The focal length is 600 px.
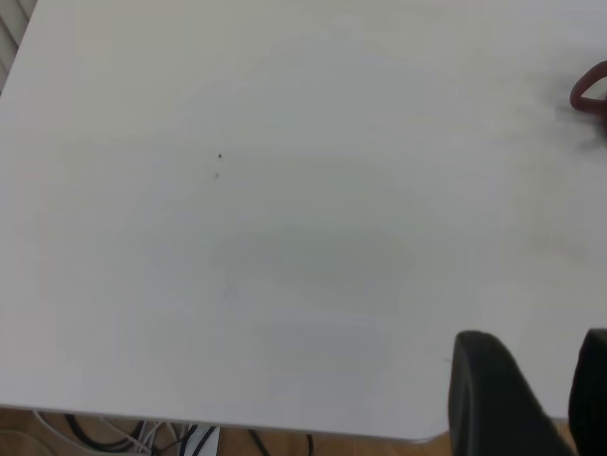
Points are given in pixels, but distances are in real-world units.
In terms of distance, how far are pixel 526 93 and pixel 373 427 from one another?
360mm

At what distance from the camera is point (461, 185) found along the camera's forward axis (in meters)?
0.552

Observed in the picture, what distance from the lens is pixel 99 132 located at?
1.888 feet

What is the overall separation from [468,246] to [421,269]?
0.158 feet

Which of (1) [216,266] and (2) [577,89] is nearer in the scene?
(1) [216,266]

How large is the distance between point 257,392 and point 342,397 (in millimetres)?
65

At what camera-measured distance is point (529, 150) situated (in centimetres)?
57.1

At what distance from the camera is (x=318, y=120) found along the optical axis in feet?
1.920

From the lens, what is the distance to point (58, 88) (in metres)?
0.599

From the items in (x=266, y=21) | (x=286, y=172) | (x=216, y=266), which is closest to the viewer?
(x=216, y=266)

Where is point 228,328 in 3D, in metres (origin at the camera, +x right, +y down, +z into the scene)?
(-0.061, 0.081, 0.488)

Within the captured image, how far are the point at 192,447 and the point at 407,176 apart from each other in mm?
964

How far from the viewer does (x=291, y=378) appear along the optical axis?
47.0 centimetres

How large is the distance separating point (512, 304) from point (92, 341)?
339 mm

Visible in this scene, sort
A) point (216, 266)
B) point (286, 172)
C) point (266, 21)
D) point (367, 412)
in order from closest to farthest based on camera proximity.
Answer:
1. point (367, 412)
2. point (216, 266)
3. point (286, 172)
4. point (266, 21)

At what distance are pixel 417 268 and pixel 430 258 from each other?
0.015 m

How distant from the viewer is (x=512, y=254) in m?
0.521

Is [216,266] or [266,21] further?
[266,21]

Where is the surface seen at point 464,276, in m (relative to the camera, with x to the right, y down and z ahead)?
(0.136, 0.041, 0.511)

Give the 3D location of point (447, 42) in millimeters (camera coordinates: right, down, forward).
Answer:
(148, -192, 633)

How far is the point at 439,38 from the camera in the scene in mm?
635

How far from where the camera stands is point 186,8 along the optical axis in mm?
651
